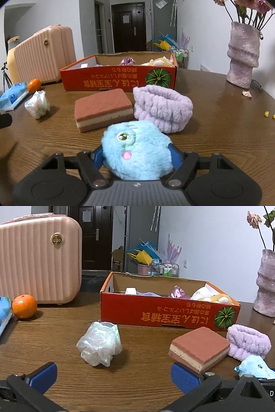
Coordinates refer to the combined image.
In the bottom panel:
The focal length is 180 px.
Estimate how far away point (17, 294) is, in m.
0.44
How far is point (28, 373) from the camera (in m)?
0.24
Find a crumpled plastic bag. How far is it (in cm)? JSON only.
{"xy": [100, 343], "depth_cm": 23.9}
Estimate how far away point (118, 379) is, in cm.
24.4
